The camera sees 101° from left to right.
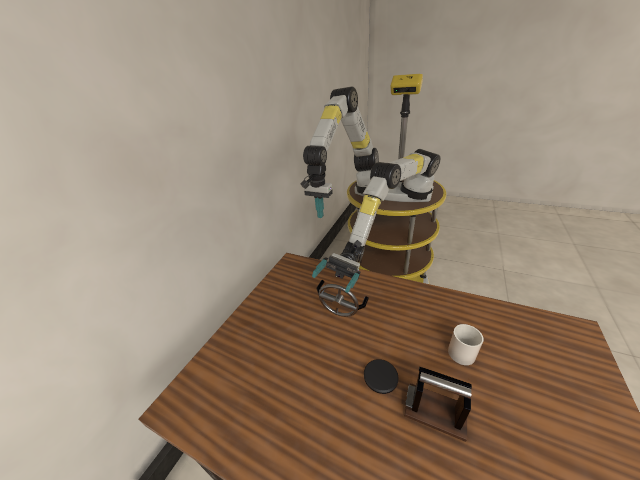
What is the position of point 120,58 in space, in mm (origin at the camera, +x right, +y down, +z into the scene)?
(-643, -585, 851)

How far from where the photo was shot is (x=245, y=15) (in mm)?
1284

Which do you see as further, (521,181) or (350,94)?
(521,181)

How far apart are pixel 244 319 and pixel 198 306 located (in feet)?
1.409

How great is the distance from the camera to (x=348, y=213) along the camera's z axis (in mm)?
3115

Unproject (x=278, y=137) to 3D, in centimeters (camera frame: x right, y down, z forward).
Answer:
(-26.7, -66.0, 170.0)

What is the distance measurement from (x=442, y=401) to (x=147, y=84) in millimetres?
1393

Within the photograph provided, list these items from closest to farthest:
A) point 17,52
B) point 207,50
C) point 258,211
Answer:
point 17,52 < point 207,50 < point 258,211

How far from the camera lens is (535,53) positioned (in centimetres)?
243.8

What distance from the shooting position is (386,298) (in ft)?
3.517

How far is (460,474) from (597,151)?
345.8 cm

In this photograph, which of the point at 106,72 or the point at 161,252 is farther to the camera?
the point at 161,252

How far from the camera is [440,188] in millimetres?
1565

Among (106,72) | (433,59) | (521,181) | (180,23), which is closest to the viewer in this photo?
(106,72)

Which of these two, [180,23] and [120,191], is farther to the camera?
[180,23]

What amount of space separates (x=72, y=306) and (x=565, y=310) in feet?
8.921

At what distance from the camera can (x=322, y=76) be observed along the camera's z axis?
209.1 cm

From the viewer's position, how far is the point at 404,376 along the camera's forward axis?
807 mm

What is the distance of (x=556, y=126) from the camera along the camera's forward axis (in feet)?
8.688

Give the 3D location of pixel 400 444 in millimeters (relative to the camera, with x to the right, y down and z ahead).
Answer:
(203, 517, 667)

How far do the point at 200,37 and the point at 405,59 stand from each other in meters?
2.535

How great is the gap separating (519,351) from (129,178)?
4.711 feet

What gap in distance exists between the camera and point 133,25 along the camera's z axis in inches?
34.18
